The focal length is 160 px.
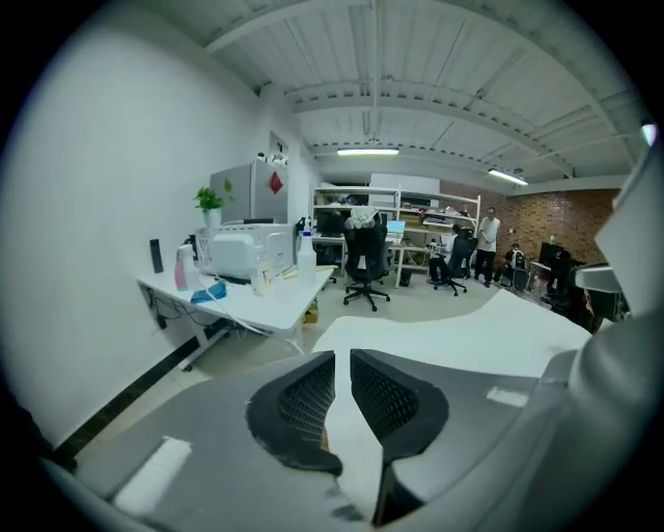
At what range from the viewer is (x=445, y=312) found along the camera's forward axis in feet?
5.935

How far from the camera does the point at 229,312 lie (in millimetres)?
424

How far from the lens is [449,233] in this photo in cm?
290.9

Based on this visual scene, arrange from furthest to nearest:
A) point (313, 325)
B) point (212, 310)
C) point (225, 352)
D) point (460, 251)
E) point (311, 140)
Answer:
point (311, 140) > point (460, 251) > point (313, 325) > point (225, 352) > point (212, 310)

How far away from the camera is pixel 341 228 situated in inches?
123.58

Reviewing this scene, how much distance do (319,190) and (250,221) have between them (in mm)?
3082

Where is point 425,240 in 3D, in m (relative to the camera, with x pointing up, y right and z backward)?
(0.716, 2.208, -3.456)

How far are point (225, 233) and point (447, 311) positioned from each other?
8.170 ft

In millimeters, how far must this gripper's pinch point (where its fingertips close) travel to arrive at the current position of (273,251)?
650

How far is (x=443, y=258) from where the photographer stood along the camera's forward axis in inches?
95.63

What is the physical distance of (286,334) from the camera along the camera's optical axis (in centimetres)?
38.6

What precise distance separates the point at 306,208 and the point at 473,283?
4100 mm

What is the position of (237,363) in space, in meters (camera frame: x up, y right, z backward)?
(-0.748, -0.787, -1.015)

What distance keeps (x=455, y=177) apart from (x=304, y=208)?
3.771 metres

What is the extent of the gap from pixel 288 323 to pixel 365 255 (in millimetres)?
1484

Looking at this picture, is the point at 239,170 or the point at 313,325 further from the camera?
the point at 313,325

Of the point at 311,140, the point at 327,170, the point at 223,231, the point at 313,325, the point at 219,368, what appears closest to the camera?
the point at 223,231

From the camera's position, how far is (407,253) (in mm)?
3401

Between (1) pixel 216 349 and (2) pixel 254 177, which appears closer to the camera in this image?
(2) pixel 254 177

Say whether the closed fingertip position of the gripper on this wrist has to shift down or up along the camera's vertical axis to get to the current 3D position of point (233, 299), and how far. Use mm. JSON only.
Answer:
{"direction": "down", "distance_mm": 55}

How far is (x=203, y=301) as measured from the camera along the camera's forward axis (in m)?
0.452

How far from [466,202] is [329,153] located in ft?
10.916

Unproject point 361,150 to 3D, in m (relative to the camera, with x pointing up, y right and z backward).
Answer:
(2.187, 0.478, -2.411)

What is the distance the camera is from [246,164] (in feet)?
3.071

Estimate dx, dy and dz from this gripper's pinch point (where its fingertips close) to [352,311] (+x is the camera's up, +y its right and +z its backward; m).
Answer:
(-0.458, 0.200, -1.769)

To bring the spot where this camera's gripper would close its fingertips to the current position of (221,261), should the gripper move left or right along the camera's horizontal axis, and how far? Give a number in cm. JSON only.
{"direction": "left", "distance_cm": 53.4}

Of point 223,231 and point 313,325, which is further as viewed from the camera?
point 313,325
